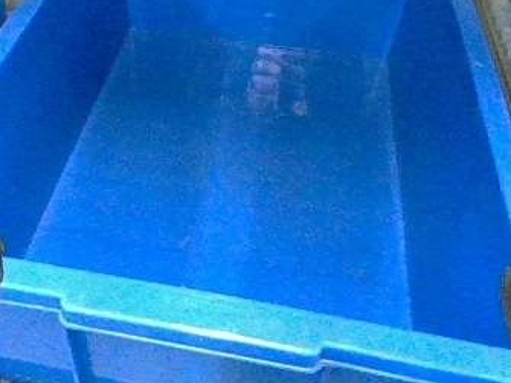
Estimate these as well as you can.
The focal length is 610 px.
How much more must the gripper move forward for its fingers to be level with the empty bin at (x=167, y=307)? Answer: That'd be 117 mm.
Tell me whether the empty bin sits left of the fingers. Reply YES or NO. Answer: YES
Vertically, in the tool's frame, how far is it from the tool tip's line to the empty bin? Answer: The empty bin is 138 mm down.
